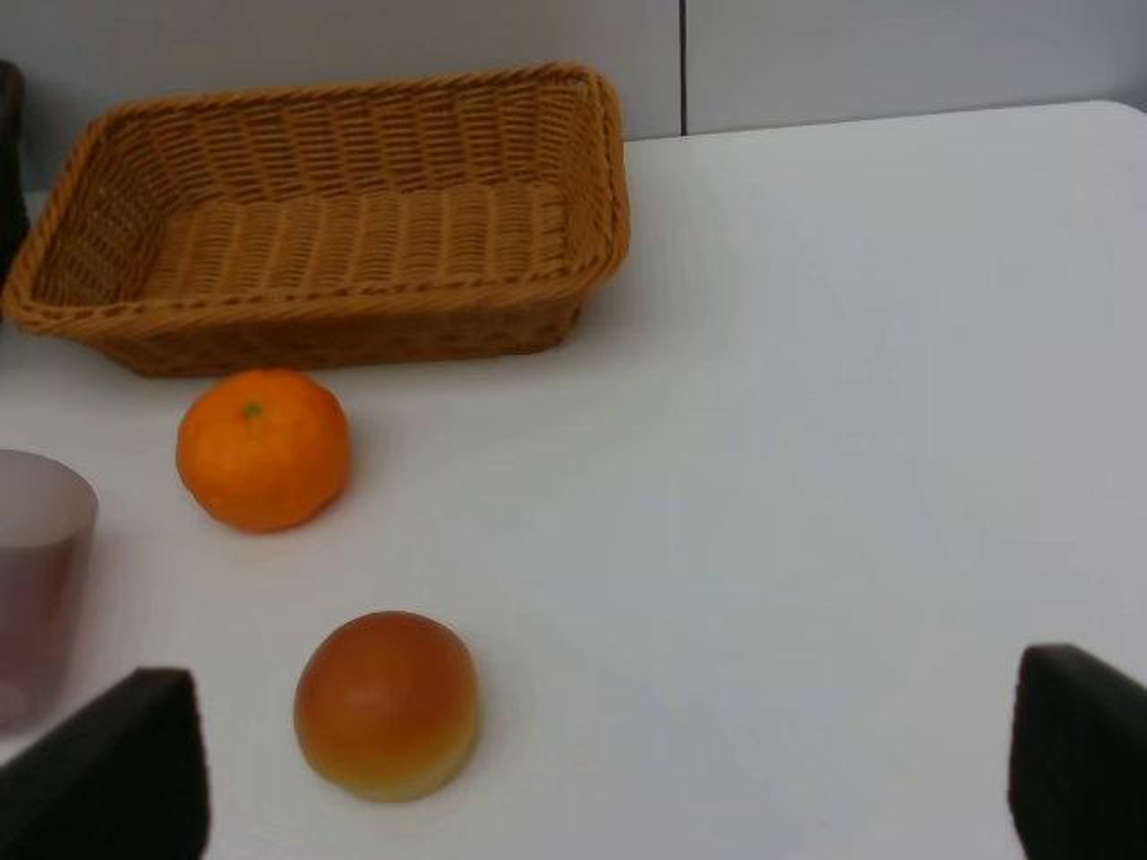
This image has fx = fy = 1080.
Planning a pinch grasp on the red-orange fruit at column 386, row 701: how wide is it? 6.2 cm
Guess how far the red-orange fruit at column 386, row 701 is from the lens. 35.6 cm
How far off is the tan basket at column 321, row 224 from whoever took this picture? 58.5 cm
